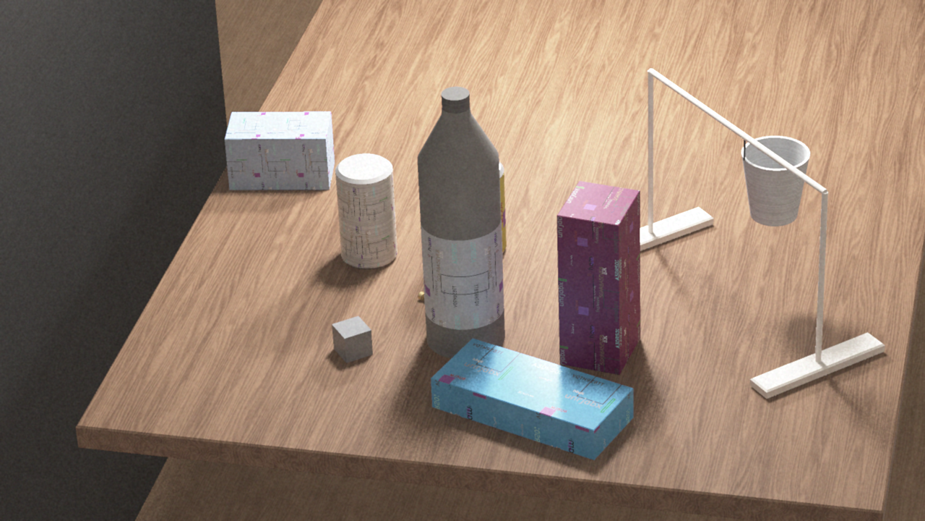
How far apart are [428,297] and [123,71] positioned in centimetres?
101.9

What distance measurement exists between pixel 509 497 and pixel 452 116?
1328mm

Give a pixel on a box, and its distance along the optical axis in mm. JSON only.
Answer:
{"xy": [280, 150], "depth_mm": 3318}

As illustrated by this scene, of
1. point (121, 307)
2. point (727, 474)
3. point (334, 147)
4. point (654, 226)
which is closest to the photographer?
point (727, 474)

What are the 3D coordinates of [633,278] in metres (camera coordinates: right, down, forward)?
(0.186, 0.020, 2.977)

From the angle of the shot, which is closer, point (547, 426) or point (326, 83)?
point (547, 426)

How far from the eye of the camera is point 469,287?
9.761 feet

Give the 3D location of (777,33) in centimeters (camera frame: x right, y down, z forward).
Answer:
(42.0, -30.1, 364.3)

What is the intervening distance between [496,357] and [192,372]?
0.342 meters

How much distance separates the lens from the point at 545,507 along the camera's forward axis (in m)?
4.094

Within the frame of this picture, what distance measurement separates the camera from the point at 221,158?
172.04 inches

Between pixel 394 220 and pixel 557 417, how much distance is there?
423 mm

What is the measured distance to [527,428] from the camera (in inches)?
113.73

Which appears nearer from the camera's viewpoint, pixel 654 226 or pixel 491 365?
pixel 491 365

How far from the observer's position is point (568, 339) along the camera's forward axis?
2.988 meters

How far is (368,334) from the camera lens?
3.024 metres

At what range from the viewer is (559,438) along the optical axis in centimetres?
287.1

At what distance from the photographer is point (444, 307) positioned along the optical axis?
2.995 metres
